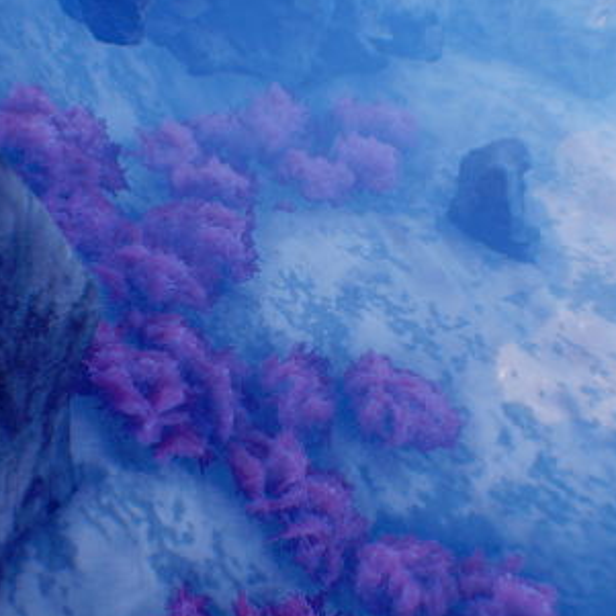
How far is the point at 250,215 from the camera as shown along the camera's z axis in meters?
9.16

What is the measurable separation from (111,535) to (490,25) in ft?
49.1

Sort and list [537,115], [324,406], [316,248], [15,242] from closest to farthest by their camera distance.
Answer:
[15,242] → [324,406] → [316,248] → [537,115]

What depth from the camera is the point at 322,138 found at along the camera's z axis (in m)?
12.2

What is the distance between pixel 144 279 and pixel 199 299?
832 millimetres

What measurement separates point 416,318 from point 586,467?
10.1 feet

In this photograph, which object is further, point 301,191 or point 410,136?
point 410,136

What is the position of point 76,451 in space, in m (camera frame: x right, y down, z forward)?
(-1.92, 1.18, 5.47)

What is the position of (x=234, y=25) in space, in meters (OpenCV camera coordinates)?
(-1.42, -5.45, 12.51)

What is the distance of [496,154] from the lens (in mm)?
10661

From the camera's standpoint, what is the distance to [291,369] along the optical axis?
8.14 m

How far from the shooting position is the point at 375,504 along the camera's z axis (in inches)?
304

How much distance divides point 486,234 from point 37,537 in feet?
29.0

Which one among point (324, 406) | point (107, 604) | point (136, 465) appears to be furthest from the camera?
point (324, 406)

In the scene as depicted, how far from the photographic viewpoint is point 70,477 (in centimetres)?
503

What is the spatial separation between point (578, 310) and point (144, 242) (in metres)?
7.10

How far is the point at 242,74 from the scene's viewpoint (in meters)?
12.6

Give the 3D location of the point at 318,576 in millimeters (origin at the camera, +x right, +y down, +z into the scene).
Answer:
(103, 2660, 6569)

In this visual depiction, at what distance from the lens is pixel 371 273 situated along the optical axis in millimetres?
10291

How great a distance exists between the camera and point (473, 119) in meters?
13.9

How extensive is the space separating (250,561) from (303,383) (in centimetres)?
237

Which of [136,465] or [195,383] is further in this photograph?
[195,383]

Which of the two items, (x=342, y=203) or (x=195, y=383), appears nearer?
(x=195, y=383)
